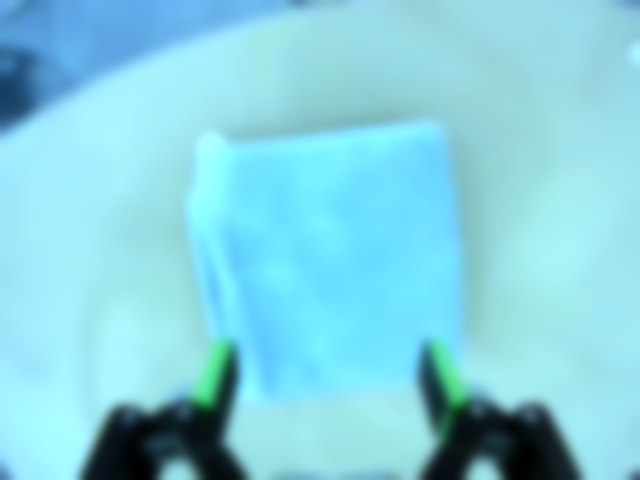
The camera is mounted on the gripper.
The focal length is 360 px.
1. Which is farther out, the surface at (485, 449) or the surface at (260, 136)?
The surface at (260, 136)
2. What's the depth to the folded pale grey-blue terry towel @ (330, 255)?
25 centimetres
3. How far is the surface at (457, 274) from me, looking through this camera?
25 centimetres
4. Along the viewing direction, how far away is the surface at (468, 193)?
24 centimetres
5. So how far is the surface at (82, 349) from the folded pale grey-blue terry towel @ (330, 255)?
26 centimetres
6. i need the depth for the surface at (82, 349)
29 centimetres
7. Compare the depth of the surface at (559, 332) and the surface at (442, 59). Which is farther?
The surface at (559, 332)
